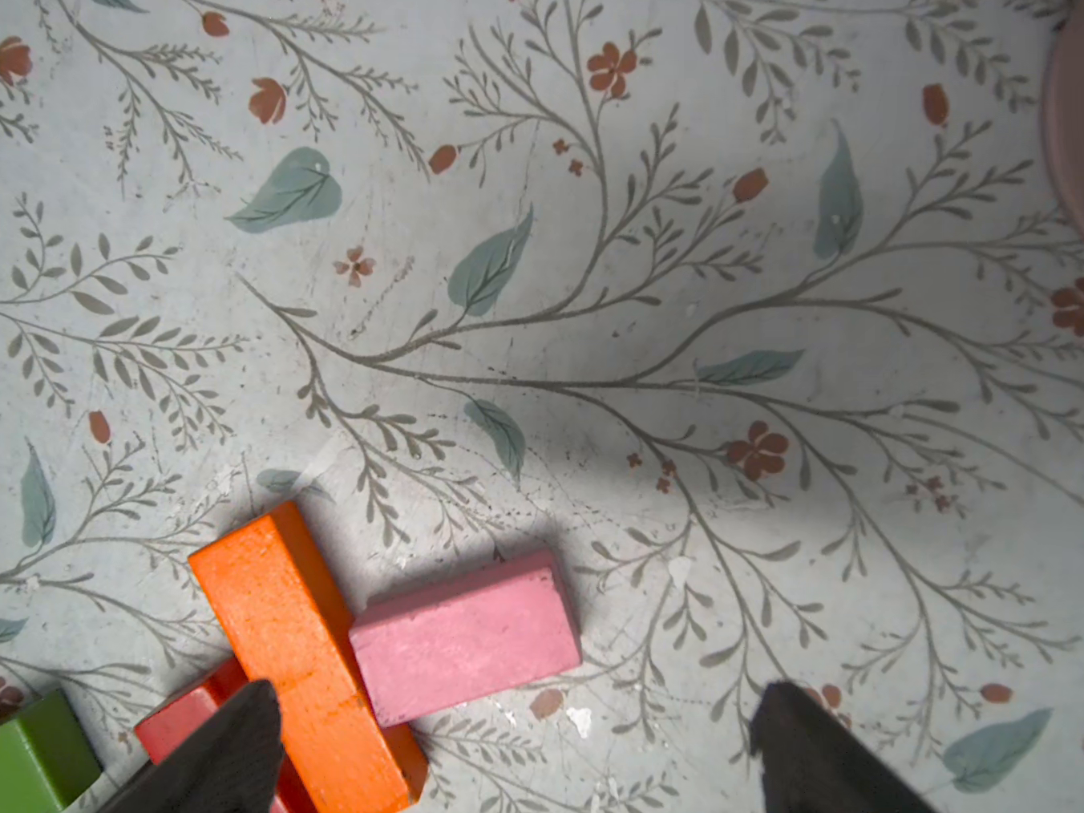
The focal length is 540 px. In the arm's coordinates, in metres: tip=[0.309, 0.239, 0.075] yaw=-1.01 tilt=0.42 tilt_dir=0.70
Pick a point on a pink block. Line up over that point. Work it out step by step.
Pink block: at (471, 636)
Going straight down, the gripper lands at: (541, 598)
Gap right in the picture ≈ -0.019 m
Gap up in the picture ≈ -0.011 m
Picture right, in the arm's axes = (cos(yaw), sin(yaw)) = (cos(-1.01), sin(-1.01)) = (0.532, -0.847)
Picture up, in the arm's axes = (-sin(yaw), cos(yaw)) = (0.847, 0.532)
Move = gap right × picture right + gap up × picture up = -0.019 × (0.532, -0.847) + (-0.011) × (0.847, 0.532) = (-0.019, 0.010) m
New position = tip + move = (0.309, 0.239) + (-0.019, 0.010) = (0.290, 0.249) m
Length of the move = √((-0.019)² + 0.010²) = 0.021 m
Lined up to begin with (within 0.02 m)? 0.021 ≥ 0.02, so no
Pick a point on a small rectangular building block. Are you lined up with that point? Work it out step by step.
Small rectangular building block: at (268, 585)
Going straight down, the gripper lands at: (541, 598)
Gap right in the picture ≈ -0.076 m
Gap up in the picture ≈ 0.001 m
Picture right, in the arm's axes = (cos(yaw), sin(yaw)) = (cos(-1.01), sin(-1.01)) = (0.532, -0.847)
Picture up, in the arm's axes = (-sin(yaw), cos(yaw)) = (0.847, 0.532)
Move = gap right × picture right + gap up × picture up = -0.076 × (0.532, -0.847) + 0.001 × (0.847, 0.532) = (-0.040, 0.065) m
New position = tip + move = (0.309, 0.239) + (-0.040, 0.065) = (0.269, 0.304) m
Length of the move = √((-0.040)² + 0.065²) = 0.076 m
Lined up (within 0.02 m)? 0.076 ≥ 0.02, so no
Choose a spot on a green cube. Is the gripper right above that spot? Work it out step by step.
Green cube: at (22, 769)
Going straight down, the gripper lands at: (541, 598)
Gap right in the picture ≈ -0.156 m
Gap up in the picture ≈ -0.056 m
Picture right, in the arm's axes = (cos(yaw), sin(yaw)) = (cos(-1.01), sin(-1.01)) = (0.532, -0.847)
Picture up, in the arm's axes = (-sin(yaw), cos(yaw)) = (0.847, 0.532)
Move = gap right × picture right + gap up × picture up = -0.156 × (0.532, -0.847) + (-0.056) × (0.847, 0.532) = (-0.130, 0.102) m
New position = tip + move = (0.309, 0.239) + (-0.130, 0.102) = (0.179, 0.341) m
Length of the move = √((-0.130)² + 0.102²) = 0.165 m
Lined up (within 0.02 m)? 0.165 ≥ 0.02, so no
